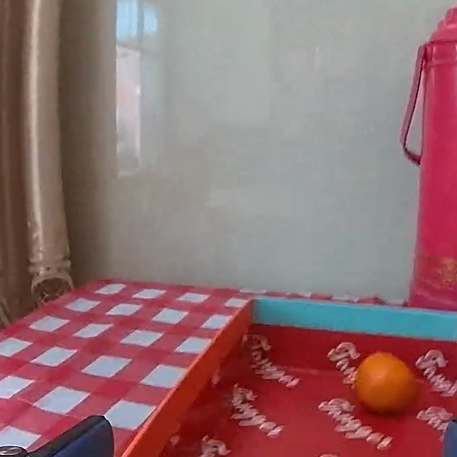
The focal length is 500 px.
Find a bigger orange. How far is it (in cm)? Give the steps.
Location: (386, 386)
Endpoints: (360, 365), (409, 404)
Size in the image = sqrt((409 - 360)^2 + (404 - 365)^2) = 63 px
Physical size ≈ 4.2 cm
Depth = focal length * physical size / size in the image = 500 * 4.2 / 63 = 33.3 cm
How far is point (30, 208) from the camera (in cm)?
60.7
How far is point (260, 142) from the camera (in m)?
0.599
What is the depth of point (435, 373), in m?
0.374
